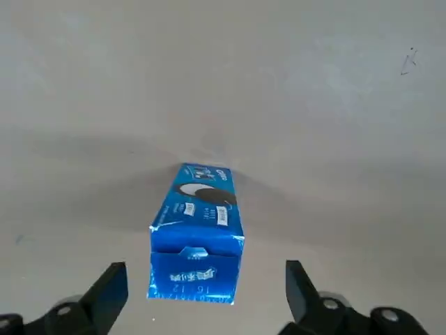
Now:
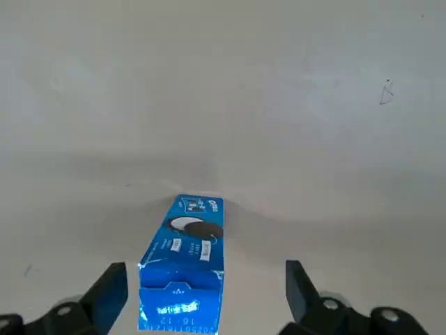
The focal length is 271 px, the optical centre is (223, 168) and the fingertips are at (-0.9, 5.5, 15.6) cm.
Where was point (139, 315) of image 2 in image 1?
[149, 284]
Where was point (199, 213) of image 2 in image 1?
[208, 181]
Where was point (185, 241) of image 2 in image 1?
[198, 206]
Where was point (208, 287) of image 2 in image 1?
[227, 253]
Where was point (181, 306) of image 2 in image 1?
[196, 274]
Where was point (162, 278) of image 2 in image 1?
[176, 242]
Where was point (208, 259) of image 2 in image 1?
[226, 224]
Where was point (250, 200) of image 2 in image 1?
[259, 172]
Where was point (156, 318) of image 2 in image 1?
[168, 286]
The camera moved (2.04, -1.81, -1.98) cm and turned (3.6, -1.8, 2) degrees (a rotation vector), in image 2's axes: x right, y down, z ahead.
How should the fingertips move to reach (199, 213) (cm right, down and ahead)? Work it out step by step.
Match in image 1: (208, 181)
Lens distortion: small
Without the rotation = (208, 181) rotated by (-3.6, 1.8, -2) degrees = (217, 198)
Parallax in x = 217 − 199 = 18 px
Pixels from centre = 217 − 223 = -6 px
Depth = (focal length × move right − pixels from centre × move ahead) / parallax = (271 × 2.04 − (-6) × (-1.98)) / 18 = (552.84 − 11.88) / 18 = 540.96 / 18 = 30.1 cm
Right of the camera = (x − centre x) × depth / focal length = (199 − 223) × 30.1 / 271 = -2.7 cm
Down from the camera = (y − centre y) × depth / focal length = (213 − 168) × 30.1 / 271 = 5.0 cm
From the fingertips = (right, down, depth) − fingertips = (-2.7, 5.0, 30.1) − (-0.9, 5.5, 15.6) = (-1.8, -0.5, 14.5) cm
Is that point where the fingertips would close? no
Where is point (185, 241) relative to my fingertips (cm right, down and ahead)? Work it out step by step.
Match in image 1: (198, 206)
Lens distortion: small
Without the rotation = (198, 206) rotated by (-3.6, 1.8, -2) degrees = (208, 224)
Parallax in x = 208 − 185 = 23 px
Pixels from centre = 208 − 223 = -15 px
Depth = (focal length × move right − pixels from centre × move ahead) / parallax = (271 × 2.04 − (-15) × (-1.98)) / 23 = (552.84 − 29.7) / 23 = 523.14 / 23 = 22.7 cm
Right of the camera = (x − centre x) × depth / focal length = (185 − 223) × 22.7 / 271 = -3.2 cm
Down from the camera = (y − centre y) × depth / focal length = (241 − 168) × 22.7 / 271 = 6.1 cm
From the fingertips = (right, down, depth) − fingertips = (-3.2, 6.1, 22.7) − (-0.9, 5.5, 15.6) = (-2.3, 0.6, 7.1) cm
Is that point where the fingertips would close? no
